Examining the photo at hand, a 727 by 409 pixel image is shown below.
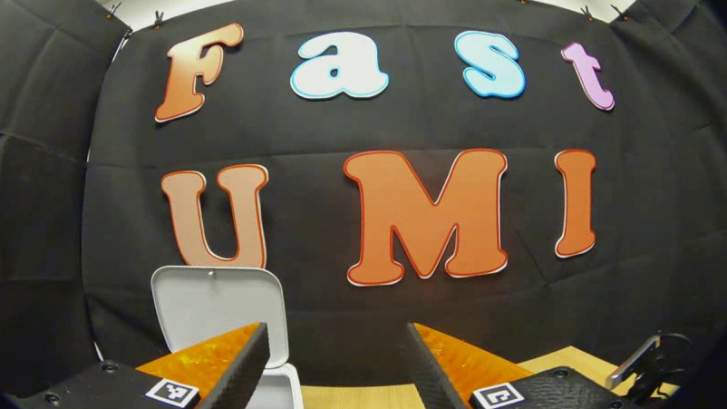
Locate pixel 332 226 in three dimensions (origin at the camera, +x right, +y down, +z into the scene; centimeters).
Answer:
(-7.1, 5.7, 65.7)

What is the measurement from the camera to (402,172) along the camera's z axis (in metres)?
0.645

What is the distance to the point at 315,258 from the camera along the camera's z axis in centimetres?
65.9

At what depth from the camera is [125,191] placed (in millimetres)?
659

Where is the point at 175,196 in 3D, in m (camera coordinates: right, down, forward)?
(-0.508, -0.018, 0.669)

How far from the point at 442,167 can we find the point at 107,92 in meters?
1.151

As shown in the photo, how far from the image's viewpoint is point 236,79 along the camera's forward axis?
703 millimetres

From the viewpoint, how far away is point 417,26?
68.3cm

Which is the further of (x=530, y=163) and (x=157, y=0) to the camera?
(x=157, y=0)

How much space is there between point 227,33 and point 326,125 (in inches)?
21.65

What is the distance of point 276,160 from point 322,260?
0.292 meters

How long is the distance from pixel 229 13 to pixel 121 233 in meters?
0.926

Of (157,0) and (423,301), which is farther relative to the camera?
(157,0)

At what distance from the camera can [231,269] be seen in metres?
0.399

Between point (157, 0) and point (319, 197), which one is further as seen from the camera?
point (157, 0)

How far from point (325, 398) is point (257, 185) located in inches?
27.07

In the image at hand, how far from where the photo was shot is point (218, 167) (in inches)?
26.65

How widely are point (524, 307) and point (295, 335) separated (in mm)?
603

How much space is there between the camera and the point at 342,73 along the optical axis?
692 mm

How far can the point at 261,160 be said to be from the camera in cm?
66.6

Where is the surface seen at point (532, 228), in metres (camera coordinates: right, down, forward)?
(0.424, 0.075, 0.638)
